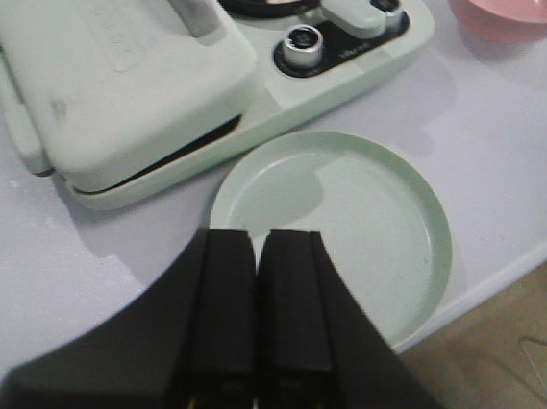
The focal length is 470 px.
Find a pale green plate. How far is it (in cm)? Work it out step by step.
Pixel: (335, 227)
Edges: (248, 154), (447, 285)
Apparent span = sqrt((447 - 248)^2 + (285 - 154)^2) = 238 px
Actual span: about 18.1 cm
Depth = focal length * actual span / apparent span = 470 * 18.1 / 238 = 35.7 cm
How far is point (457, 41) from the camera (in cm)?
49.5
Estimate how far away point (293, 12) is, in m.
0.429
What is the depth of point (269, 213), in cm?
38.6
